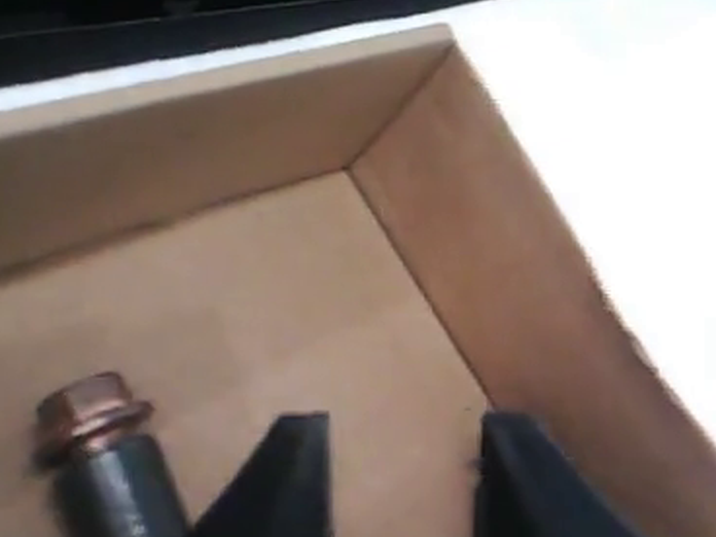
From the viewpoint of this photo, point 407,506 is 19cm away.
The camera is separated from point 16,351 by 16cm.
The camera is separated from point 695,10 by 35cm.
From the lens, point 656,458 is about 18cm away.
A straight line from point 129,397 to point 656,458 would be 10cm long.
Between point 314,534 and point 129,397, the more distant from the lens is point 129,397.
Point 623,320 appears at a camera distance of 18cm.
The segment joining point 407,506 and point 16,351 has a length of 8cm.
